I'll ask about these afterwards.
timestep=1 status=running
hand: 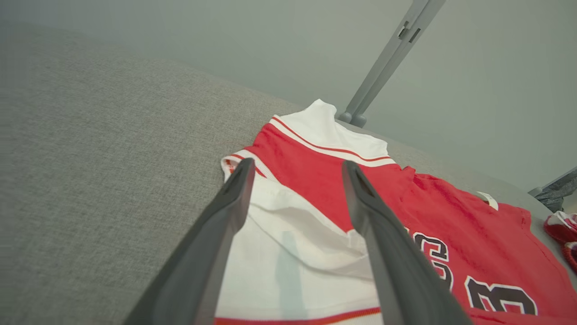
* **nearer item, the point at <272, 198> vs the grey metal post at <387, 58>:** The point at <272, 198>.
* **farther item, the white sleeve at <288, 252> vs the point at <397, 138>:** The point at <397, 138>.
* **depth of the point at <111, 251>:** 4 in.
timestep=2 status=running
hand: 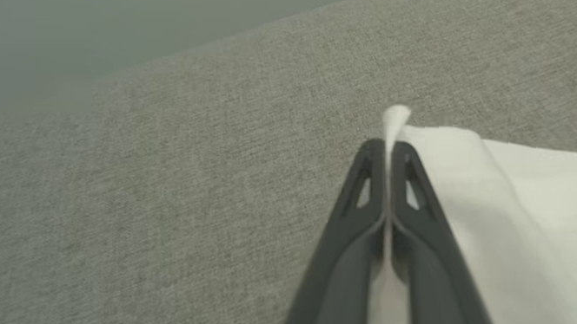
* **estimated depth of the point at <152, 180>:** 7 in.
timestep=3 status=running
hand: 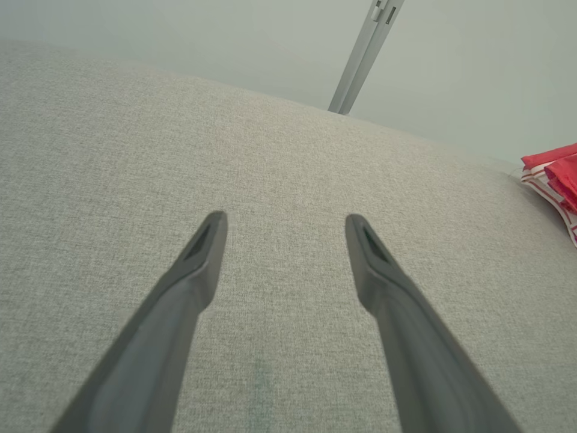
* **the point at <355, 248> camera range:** 4 in.
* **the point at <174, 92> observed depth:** 13 in.
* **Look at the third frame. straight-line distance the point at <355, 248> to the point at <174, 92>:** 12 in.
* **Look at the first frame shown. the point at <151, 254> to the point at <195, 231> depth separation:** 2 in.
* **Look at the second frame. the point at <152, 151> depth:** 7 in.
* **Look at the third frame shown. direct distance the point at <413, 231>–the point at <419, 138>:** 10 in.
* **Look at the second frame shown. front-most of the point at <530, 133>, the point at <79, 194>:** The point at <530, 133>.
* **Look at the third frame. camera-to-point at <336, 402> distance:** 6 in.
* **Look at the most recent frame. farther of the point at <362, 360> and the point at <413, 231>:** The point at <413, 231>.
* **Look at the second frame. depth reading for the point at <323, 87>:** 7 in.
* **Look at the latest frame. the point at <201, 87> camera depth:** 14 in.
